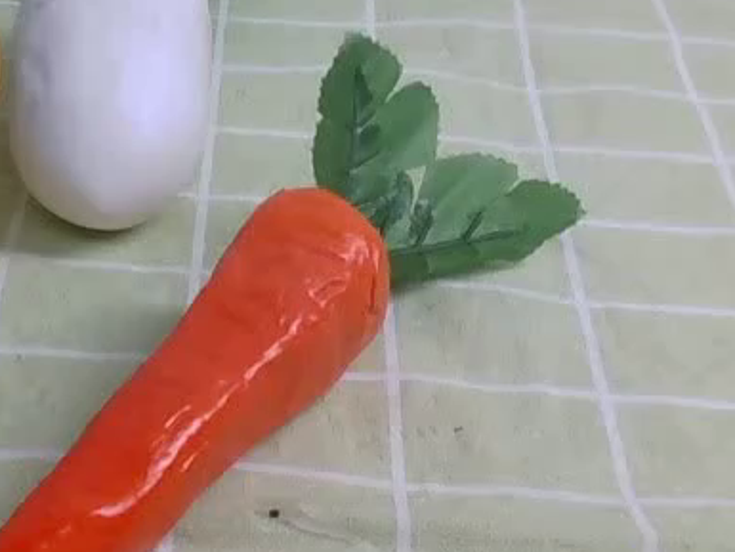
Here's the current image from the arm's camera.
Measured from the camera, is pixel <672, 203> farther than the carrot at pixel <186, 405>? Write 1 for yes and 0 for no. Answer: 1
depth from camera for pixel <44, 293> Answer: roughly 43.4 cm
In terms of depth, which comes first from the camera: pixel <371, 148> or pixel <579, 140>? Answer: pixel <371, 148>
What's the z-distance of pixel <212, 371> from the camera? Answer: roughly 36.6 cm
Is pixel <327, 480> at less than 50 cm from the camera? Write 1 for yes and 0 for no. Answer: 1
